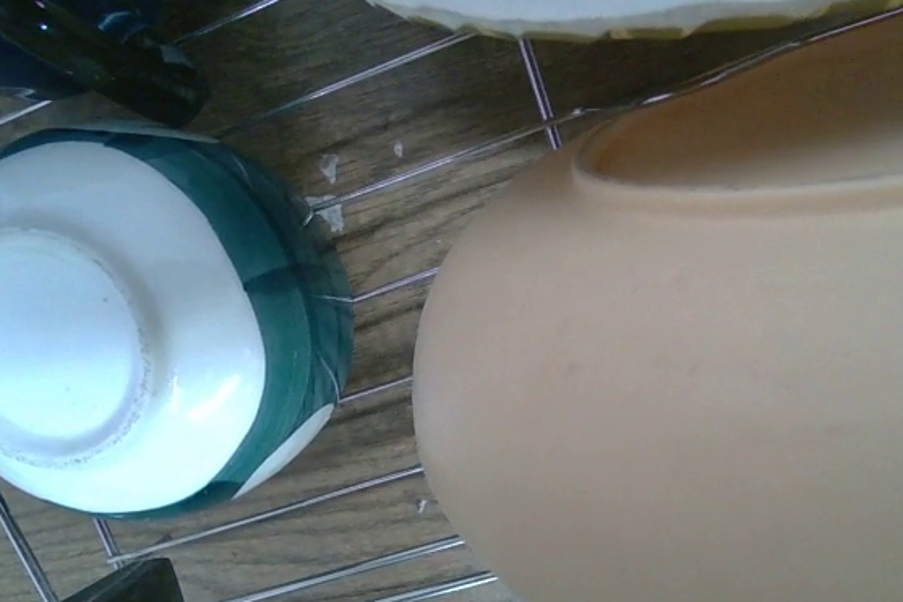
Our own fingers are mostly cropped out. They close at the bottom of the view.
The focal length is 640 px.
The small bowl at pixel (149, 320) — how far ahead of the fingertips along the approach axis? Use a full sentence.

Projected onto the approach axis, the distance from the fingertips to the small bowl comes to 67 millimetres.

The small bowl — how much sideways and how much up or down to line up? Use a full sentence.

Along its own axes, the gripper should go toward the small bowl by 76 millimetres left and 18 millimetres up.

